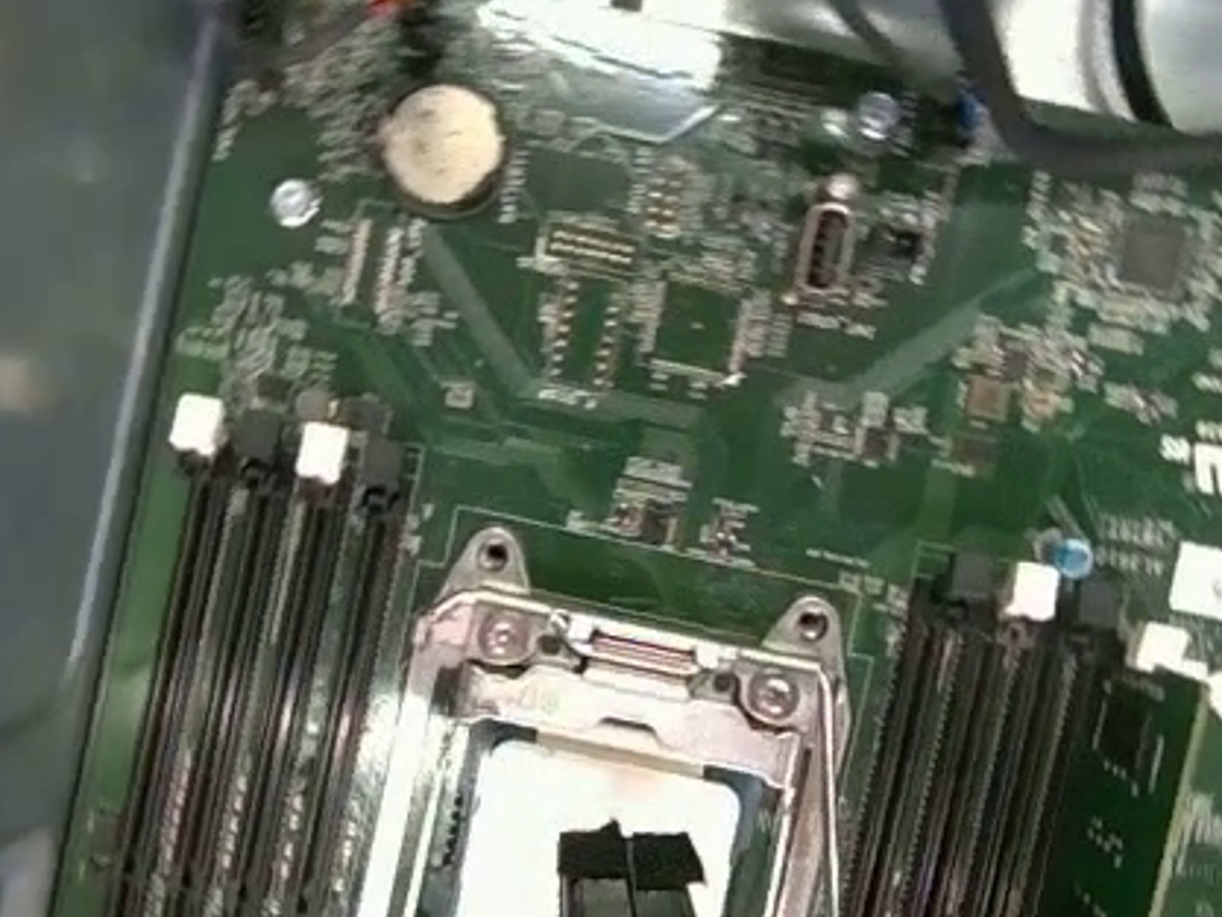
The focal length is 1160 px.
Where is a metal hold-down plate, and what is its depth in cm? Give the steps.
Location: (552, 716)
Endpoints: (394, 738), (834, 806)
Size in pixels = √((834 - 394)² + (806 - 738)²) = 445 px
Physical size ≈ 7.7 cm
Distance from the camera = focal length · physical size / size in pixels = 1160 · 7.7 / 445 = 20.1 cm
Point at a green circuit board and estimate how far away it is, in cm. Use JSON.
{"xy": [1158, 370], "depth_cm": 20.0}
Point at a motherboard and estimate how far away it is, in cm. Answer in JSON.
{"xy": [669, 443], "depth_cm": 20.2}
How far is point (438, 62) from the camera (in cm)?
20.1
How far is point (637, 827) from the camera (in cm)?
19.4
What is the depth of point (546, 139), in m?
0.201
